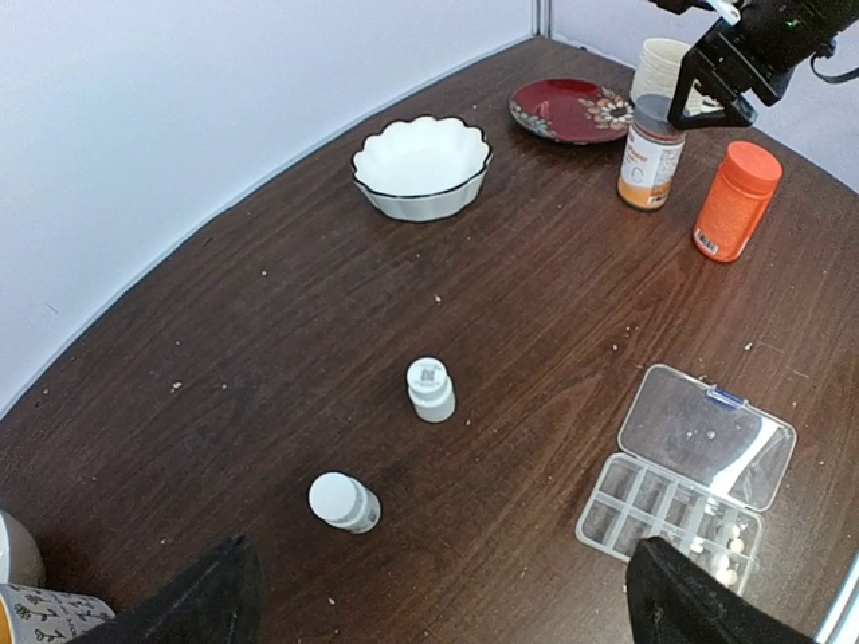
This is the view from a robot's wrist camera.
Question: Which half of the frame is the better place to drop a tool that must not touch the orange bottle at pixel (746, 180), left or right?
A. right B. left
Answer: B.

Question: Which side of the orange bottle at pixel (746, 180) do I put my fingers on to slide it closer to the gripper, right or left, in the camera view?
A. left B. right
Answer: B.

